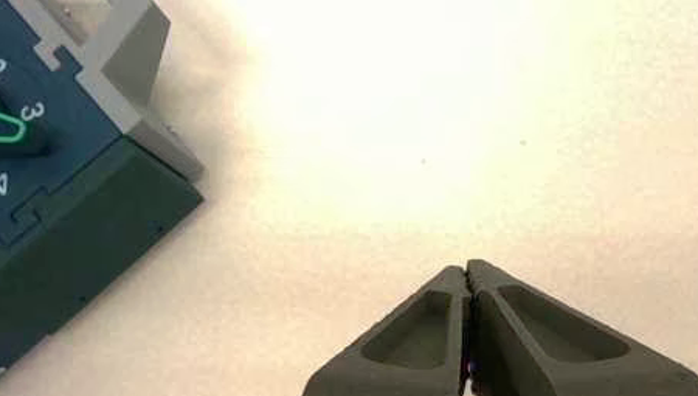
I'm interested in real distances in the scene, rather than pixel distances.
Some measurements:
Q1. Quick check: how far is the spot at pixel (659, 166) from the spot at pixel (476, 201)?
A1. 9.8cm

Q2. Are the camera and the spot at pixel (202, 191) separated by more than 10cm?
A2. Yep

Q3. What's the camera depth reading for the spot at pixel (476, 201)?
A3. 34.0cm

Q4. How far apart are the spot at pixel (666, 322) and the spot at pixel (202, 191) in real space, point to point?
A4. 24.8cm

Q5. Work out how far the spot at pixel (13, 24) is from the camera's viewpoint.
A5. 31.1cm

